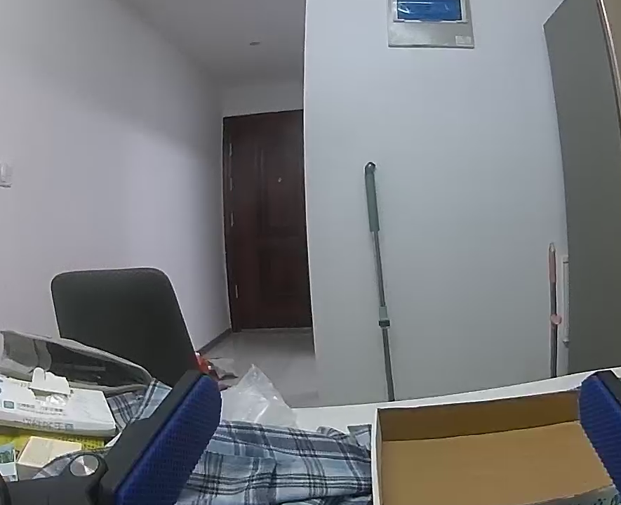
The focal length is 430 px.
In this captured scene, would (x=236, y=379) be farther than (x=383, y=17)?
Yes

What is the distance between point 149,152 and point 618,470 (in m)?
3.136

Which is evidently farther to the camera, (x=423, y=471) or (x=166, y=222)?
(x=166, y=222)

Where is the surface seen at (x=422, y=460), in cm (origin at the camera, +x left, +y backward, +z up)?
(-10.0, -37.0, -20.0)

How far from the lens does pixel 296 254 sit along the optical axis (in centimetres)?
420.2

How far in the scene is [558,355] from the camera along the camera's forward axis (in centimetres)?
140.4

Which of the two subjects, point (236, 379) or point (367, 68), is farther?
point (236, 379)

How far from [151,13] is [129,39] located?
25.3 cm

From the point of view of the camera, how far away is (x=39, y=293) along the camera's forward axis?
67.67 inches

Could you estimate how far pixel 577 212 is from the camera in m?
1.285

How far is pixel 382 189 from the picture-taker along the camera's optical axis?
149.1cm

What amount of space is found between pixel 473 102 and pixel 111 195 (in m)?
2.048

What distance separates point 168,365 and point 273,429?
682mm

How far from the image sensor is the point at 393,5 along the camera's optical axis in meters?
1.456

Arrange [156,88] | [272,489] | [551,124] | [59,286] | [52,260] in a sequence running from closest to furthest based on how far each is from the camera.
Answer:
1. [272,489]
2. [59,286]
3. [551,124]
4. [52,260]
5. [156,88]

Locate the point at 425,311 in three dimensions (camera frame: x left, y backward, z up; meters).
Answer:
(-0.402, -1.474, -0.210)

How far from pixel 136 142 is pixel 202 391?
2.910 meters

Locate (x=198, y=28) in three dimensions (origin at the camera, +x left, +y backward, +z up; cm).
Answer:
(89.5, -281.6, 161.5)

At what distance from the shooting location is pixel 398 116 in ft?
4.839

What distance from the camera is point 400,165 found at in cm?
147.9

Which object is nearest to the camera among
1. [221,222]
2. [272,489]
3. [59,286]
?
[272,489]

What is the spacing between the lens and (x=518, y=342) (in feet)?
4.674

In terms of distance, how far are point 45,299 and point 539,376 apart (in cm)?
216.6
